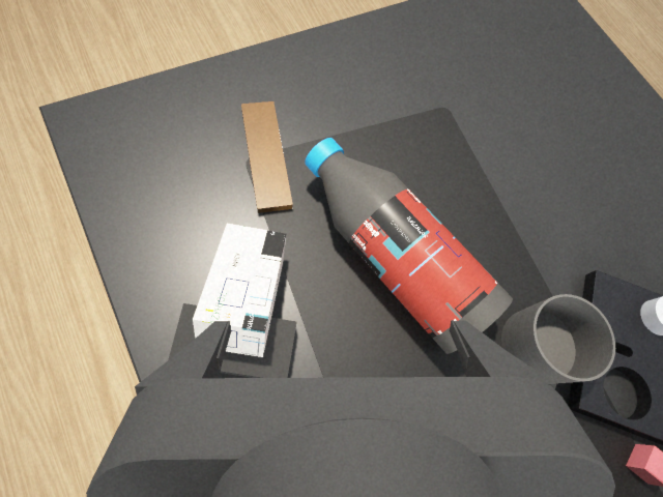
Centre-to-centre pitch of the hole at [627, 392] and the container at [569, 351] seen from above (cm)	7
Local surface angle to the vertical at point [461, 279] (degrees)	88
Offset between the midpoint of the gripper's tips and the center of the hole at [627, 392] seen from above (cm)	24
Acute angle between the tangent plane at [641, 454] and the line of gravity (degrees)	0
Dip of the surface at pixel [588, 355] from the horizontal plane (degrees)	89
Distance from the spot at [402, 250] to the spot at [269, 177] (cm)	13
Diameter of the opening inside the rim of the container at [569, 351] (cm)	6
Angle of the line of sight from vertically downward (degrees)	22
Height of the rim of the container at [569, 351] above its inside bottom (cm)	4
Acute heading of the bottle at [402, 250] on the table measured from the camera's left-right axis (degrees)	50
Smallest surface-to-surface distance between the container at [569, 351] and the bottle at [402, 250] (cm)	2
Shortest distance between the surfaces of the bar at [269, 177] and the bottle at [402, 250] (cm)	2
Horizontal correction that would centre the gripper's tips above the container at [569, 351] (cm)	18
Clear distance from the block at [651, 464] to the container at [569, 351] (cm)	7
